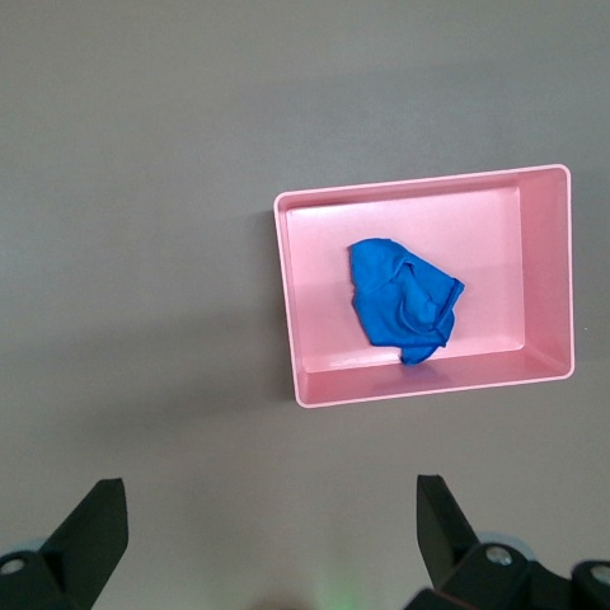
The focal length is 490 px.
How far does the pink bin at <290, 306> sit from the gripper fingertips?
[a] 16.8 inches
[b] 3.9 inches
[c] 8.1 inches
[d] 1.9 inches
[a]
